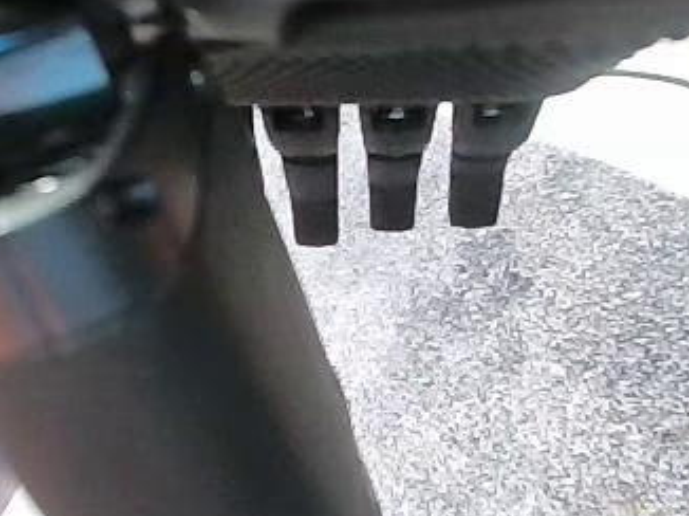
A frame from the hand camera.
What's the depth of pixel column 235, row 400 in this frame? 6.9 centimeters
From this vantage point, how far off is pixel column 142, row 364? 6.1 centimeters
Can you tell me whether pixel column 603, row 453 or pixel column 379, row 424 is closer to the camera? pixel column 603, row 453
Between pixel column 489, row 166 and pixel column 666, row 256, which is at greater depth? pixel column 666, row 256
the depth at pixel column 649, row 457? 37.1 centimeters
